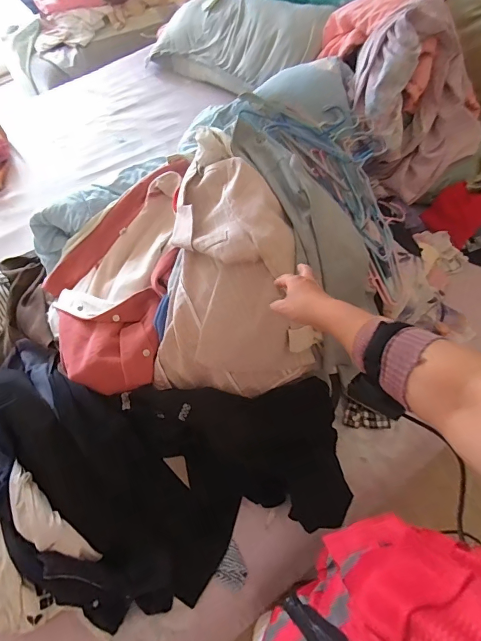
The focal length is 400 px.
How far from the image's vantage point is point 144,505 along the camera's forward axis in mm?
782

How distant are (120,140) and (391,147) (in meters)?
0.86

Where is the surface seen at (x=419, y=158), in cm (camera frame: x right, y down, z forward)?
(48.1, -44.0, 109.5)

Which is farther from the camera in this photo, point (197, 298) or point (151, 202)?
point (151, 202)

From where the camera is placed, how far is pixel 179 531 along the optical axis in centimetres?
80.0

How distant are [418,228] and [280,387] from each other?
1.985 feet

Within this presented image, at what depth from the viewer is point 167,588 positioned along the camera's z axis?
0.78 m

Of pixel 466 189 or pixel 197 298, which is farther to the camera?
pixel 466 189

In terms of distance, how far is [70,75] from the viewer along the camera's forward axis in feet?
5.23

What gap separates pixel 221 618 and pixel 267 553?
14.4 cm

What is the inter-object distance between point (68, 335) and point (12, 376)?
15.5 centimetres

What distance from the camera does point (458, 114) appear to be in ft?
3.50

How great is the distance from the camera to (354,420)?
3.014ft

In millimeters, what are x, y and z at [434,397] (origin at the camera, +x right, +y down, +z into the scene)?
(190, 76, 411)

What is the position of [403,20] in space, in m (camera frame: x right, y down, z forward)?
(0.374, -0.694, 0.919)

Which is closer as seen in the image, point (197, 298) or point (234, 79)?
point (197, 298)

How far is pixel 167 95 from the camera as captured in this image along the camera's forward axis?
4.727 feet

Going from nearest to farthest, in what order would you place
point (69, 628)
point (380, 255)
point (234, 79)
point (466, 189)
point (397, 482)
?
point (69, 628) → point (397, 482) → point (380, 255) → point (466, 189) → point (234, 79)

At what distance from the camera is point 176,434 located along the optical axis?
0.84 metres

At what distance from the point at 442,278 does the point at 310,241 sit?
48.4cm

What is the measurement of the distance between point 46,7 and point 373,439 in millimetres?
2059

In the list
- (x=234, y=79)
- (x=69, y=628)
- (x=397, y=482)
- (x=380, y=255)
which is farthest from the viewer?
(x=234, y=79)

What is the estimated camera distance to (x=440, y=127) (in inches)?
43.06
